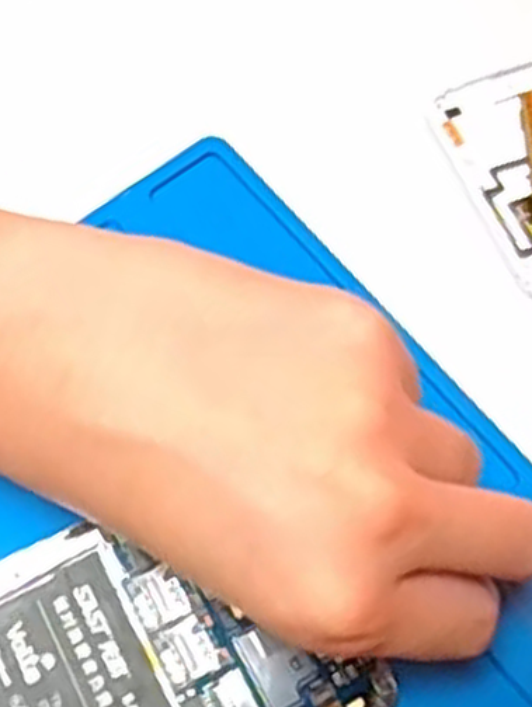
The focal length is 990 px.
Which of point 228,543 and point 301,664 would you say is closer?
point 228,543

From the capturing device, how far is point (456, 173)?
295mm

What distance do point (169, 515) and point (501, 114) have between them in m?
0.181

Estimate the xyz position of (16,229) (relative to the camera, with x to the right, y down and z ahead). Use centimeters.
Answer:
(-4.8, -2.4, 18.7)

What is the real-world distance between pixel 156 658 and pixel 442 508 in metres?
0.085

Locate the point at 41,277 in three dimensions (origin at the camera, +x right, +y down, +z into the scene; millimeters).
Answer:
(-42, -14, 182)

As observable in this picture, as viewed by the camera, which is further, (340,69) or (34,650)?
(340,69)

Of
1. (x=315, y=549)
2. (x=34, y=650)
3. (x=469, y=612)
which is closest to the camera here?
(x=315, y=549)

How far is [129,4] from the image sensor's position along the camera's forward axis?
306 millimetres

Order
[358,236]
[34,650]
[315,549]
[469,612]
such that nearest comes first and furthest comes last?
[315,549], [469,612], [34,650], [358,236]

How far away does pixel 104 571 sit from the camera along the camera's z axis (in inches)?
9.40

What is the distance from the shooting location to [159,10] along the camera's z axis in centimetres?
30.7

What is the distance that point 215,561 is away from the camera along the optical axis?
0.599 feet

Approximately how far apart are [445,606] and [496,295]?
0.358 feet

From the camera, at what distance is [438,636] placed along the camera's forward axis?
0.645ft

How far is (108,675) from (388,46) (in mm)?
200

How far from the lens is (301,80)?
302mm

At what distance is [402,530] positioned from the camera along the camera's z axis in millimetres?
179

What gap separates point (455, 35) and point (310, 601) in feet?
0.660

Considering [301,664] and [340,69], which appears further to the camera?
[340,69]

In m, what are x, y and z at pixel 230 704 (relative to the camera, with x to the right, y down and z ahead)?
(-0.009, 0.079, 0.230)

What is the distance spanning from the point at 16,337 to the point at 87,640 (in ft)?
0.291

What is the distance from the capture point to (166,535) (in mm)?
184
